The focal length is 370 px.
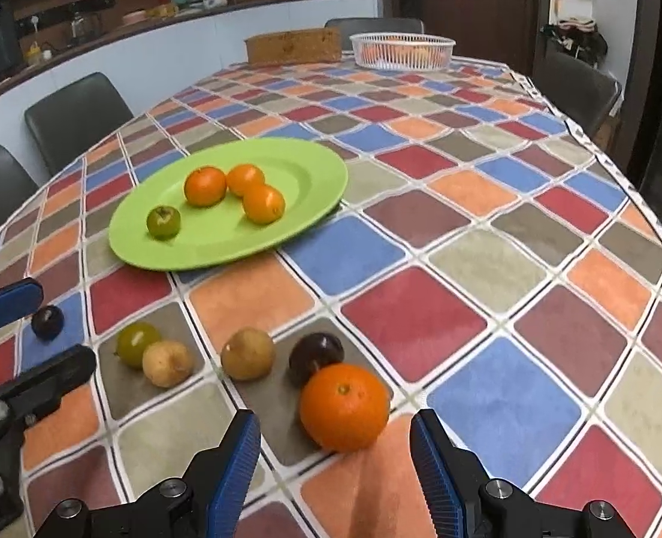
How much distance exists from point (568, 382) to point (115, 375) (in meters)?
0.268

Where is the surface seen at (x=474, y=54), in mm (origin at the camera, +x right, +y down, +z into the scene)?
(883, -1394, 1936)

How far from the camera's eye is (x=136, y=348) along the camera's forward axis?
0.604 ft

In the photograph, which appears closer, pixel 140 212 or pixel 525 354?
pixel 525 354

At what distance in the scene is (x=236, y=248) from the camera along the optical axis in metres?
0.243

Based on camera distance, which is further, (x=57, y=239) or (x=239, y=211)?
(x=57, y=239)

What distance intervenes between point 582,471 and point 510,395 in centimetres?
5.8

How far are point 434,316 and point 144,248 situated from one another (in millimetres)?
217

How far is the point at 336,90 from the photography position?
620 millimetres

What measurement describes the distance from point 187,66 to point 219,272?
67.84 inches

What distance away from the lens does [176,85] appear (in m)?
1.470

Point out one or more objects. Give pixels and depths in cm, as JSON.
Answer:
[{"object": "brown box", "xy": [292, 47], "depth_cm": 86.6}, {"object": "green tomato", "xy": [138, 343], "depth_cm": 18.5}, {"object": "dark plum", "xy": [316, 355], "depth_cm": 16.9}, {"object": "green plate", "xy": [318, 175], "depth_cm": 32.4}, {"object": "white basket", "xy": [403, 50], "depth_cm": 71.2}, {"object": "big orange", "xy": [345, 406], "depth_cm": 13.9}]

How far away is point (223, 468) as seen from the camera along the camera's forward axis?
0.082 m

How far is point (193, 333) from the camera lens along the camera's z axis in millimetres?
214

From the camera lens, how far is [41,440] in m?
0.156

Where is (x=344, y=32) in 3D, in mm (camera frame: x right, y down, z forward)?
(45, -844, 1117)

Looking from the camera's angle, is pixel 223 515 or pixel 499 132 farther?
pixel 499 132

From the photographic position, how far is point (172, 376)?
17.5 cm
